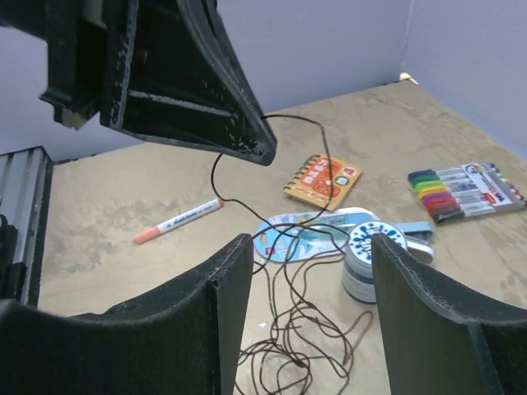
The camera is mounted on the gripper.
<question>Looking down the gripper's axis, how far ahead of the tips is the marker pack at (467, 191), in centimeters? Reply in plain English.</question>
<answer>In the pointing direction, the distance still to close between the jaws and the marker pack at (467, 191) is 24.9 cm.</answer>
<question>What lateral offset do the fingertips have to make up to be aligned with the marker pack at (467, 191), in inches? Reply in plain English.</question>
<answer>Relative to the jaws, the side-to-side position of the marker pack at (467, 191) is 8.6 in right.</answer>
